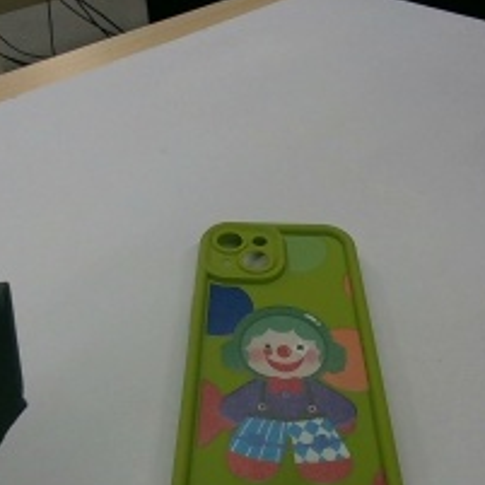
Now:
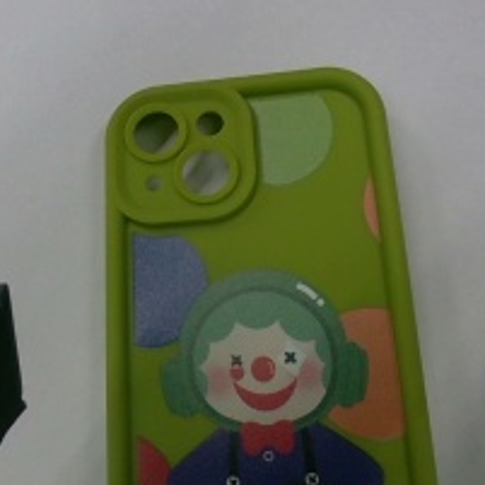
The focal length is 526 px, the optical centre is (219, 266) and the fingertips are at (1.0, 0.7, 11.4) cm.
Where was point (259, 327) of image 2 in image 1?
[282, 331]
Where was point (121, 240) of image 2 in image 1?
[204, 285]
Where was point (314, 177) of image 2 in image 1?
[316, 270]
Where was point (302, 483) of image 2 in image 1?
[305, 410]
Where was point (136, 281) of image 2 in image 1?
[210, 305]
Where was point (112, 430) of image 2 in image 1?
[187, 374]
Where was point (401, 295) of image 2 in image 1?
[365, 323]
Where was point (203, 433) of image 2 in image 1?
[245, 380]
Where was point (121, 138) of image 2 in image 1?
[210, 240]
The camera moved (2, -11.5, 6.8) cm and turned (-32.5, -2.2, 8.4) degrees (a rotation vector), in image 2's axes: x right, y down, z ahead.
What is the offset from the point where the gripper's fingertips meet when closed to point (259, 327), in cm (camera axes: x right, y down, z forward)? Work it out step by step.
In image 1: (282, 331)
Lens distortion: small
With the camera's turn undone = (282, 331) rotated by (32.5, 2.2, -8.4) degrees = (297, 3)
Shift in y = 3 - 327 = -324 px
Pixels from centre = 3 - 266 = -263 px
Depth = (focal length × move down - pixels from centre × move ahead) / shift = (526 × (-11.5) - (-263) × 6.8) / (-324) = (-6049 - (-1788.4)) / (-324) = -4260.6 / (-324) = 13.2 cm
Right of the camera = (x - centre x) × depth / focal length = (259 - 219) × 13.2 / 526 = 1.0 cm
Down from the camera = (y - centre y) × depth / focal length = (327 - 266) × 13.2 / 526 = 1.5 cm
From the fingertips = (right, down, depth) - fingertips = (1.0, 1.5, 13.2) - (1.0, 0.7, 11.4) = (0.0, 0.8, 1.8) cm
Between the fingers? maybe
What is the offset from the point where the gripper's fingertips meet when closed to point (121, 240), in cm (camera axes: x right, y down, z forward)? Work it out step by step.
In image 1: (204, 285)
Lens distortion: small
With the camera's turn undone = (204, 285) rotated by (32.5, 2.2, -8.4) degrees = (203, -41)
Shift in y = -41 - 240 = -281 px
Pixels from centre = -41 - 266 = -307 px
Depth = (focal length × move down - pixels from centre × move ahead) / shift = (526 × (-11.5) - (-307) × 6.8) / (-281) = (-6049 - (-2087.6)) / (-281) = -3961.4 / (-281) = 14.1 cm
Right of the camera = (x - centre x) × depth / focal length = (121 - 219) × 14.1 / 526 = -2.6 cm
Down from the camera = (y - centre y) × depth / focal length = (240 - 266) × 14.1 / 526 = -0.7 cm
From the fingertips = (right, down, depth) - fingertips = (-2.6, -0.7, 14.1) - (1.0, 0.7, 11.4) = (-3.6, -1.4, 2.7) cm
Between the fingers? no
